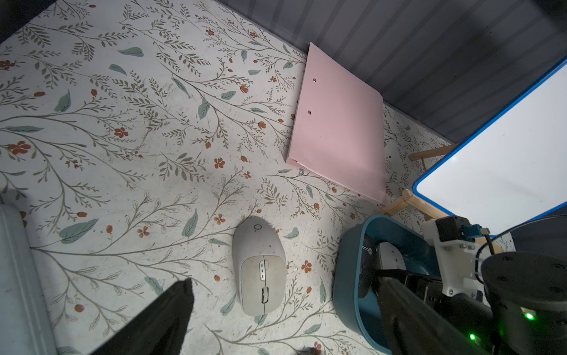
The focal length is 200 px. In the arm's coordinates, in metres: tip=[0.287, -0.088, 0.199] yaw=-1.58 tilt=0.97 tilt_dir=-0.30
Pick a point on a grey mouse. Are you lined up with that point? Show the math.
Grey mouse: at (258, 255)
Where the gripper would land if it went straight down: (225, 282)
Gap right in the image ≈ 0.032 m
Gap up in the image ≈ 0.027 m
Image right, in the arm's axes = (cos(yaw), sin(yaw)) = (cos(-1.58), sin(-1.58)) = (-0.009, -1.000)
Image up, in the arm's axes = (-sin(yaw), cos(yaw)) = (1.000, -0.009)
Move = gap right × image right + gap up × image up = 0.032 × (-0.009, -1.000) + 0.027 × (1.000, -0.009) = (0.027, -0.032) m
Goal = tip + move = (0.287, -0.088) + (0.027, -0.032) = (0.314, -0.120) m
Distance to move = √(0.027² + (-0.032)²) = 0.042 m
Lined up (within 0.02 m)? 0.042 ≥ 0.02, so no
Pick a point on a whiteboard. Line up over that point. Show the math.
Whiteboard: at (497, 182)
Where the gripper would land if it went straight down: (225, 282)
Gap right in the image ≈ 0.373 m
Gap up in the image ≈ 0.127 m
Image right, in the arm's axes = (cos(yaw), sin(yaw)) = (cos(-1.58), sin(-1.58)) = (-0.009, -1.000)
Image up, in the arm's axes = (-sin(yaw), cos(yaw)) = (1.000, -0.009)
Move = gap right × image right + gap up × image up = 0.373 × (-0.009, -1.000) + 0.127 × (1.000, -0.009) = (0.124, -0.374) m
Goal = tip + move = (0.287, -0.088) + (0.124, -0.374) = (0.411, -0.462) m
Distance to move = √(0.124² + (-0.374)²) = 0.394 m
Lined up to begin with (within 0.02 m)? 0.394 ≥ 0.02, so no
